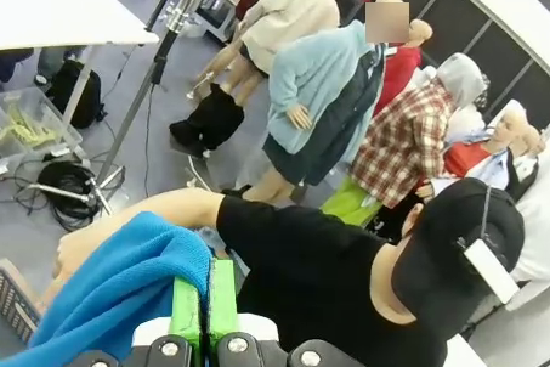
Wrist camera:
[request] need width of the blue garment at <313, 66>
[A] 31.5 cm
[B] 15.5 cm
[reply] [A] 31.5 cm
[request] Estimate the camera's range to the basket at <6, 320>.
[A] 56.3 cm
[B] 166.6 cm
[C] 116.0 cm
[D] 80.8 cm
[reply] [D] 80.8 cm
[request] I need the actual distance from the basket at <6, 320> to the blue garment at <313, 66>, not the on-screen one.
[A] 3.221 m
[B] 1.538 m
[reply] [B] 1.538 m
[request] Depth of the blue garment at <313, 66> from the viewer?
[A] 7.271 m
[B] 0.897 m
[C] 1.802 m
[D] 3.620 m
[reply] [C] 1.802 m
